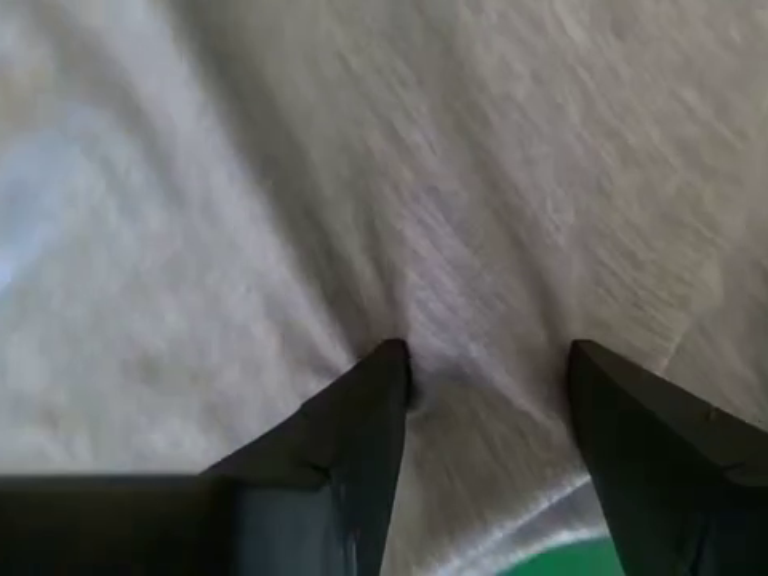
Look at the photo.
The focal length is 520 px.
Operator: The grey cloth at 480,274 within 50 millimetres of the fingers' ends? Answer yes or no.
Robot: Yes.
